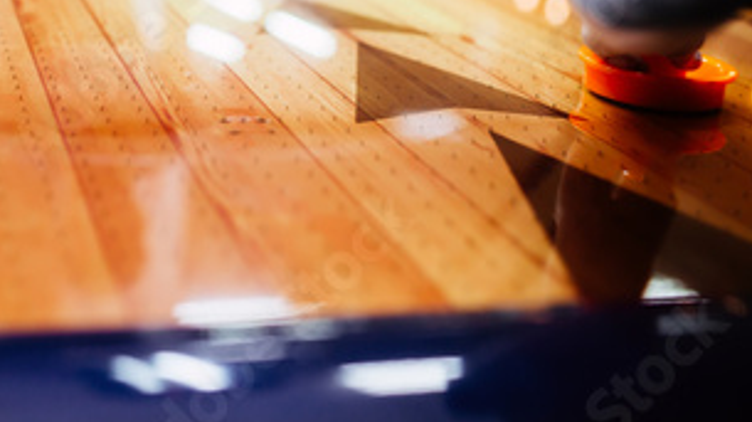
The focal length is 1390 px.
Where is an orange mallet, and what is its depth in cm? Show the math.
Pixel: (659, 85)
Edges: (585, 77), (731, 82)
Apparent size = sqrt((731 - 585)^2 + (82 - 77)^2) = 146 px
Actual size: about 10.4 cm
Depth = focal length * actual size / apparent size = 1390 * 10.4 / 146 = 99.0 cm
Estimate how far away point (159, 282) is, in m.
0.730
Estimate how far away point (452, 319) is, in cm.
70.7
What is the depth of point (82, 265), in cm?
74.0
